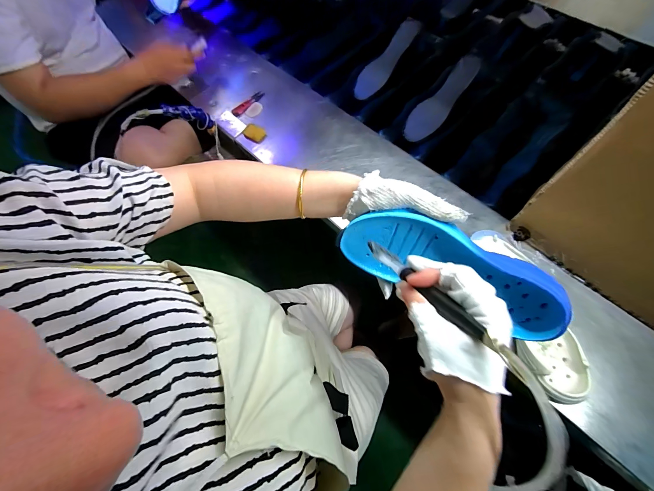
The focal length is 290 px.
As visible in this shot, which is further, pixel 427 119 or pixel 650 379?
pixel 427 119

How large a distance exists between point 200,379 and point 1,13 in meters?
0.901

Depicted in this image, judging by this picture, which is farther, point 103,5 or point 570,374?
point 103,5

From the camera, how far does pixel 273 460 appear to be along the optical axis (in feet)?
0.710

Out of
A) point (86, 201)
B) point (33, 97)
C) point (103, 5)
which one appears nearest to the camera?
point (86, 201)

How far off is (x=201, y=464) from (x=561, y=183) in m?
0.552

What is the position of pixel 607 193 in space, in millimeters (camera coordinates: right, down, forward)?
(396, -73, 410)

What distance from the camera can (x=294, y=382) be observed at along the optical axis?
10.84 inches

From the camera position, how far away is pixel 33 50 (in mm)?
659

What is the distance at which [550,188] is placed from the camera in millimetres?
451

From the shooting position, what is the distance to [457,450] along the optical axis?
0.208m

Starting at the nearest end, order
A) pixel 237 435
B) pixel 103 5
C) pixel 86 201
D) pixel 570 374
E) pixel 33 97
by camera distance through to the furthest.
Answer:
1. pixel 237 435
2. pixel 86 201
3. pixel 570 374
4. pixel 33 97
5. pixel 103 5

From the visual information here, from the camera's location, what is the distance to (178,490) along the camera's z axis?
0.173m

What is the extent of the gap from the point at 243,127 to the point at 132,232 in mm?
545

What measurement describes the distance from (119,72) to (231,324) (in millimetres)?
819

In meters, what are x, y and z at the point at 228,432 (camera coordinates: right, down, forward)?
(-0.069, 0.131, 0.204)

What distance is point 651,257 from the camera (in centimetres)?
43.2

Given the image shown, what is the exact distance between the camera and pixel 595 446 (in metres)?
0.437

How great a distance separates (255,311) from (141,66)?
2.587 feet

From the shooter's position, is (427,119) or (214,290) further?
(427,119)

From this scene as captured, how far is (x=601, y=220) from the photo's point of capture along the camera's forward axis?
440 millimetres

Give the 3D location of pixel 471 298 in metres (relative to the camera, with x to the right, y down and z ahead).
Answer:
(0.114, 0.042, 0.230)

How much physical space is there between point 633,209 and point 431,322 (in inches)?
15.97
